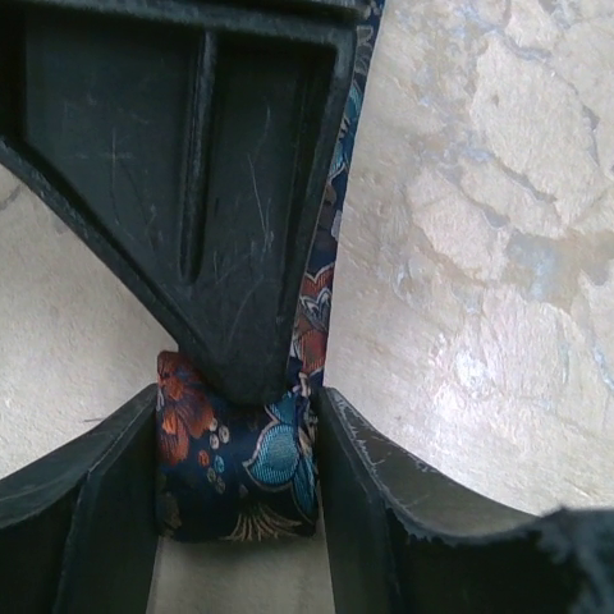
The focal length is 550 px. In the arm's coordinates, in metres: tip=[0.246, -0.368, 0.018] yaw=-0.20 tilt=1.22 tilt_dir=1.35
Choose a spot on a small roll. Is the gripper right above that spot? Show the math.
Small roll: pixel (233, 494)
Spot straight below the gripper: (243, 400)
Gap right in the image ≈ -0.002 m
Gap up in the image ≈ -0.025 m
Image right, in the arm's axes = (cos(yaw), sin(yaw)) = (cos(-0.20), sin(-0.20)) = (0.980, -0.199)
Image up, in the arm's axes = (-sin(yaw), cos(yaw)) = (0.199, 0.980)
Move = gap right × image right + gap up × image up = -0.002 × (0.980, -0.199) + (-0.025) × (0.199, 0.980) = (-0.007, -0.024) m
New position = tip + move = (0.246, -0.368) + (-0.007, -0.024) = (0.239, -0.392) m
Distance to move = √((-0.007)² + (-0.024)²) = 0.025 m
Lined up (within 0.02 m)? 0.025 ≥ 0.02, so no
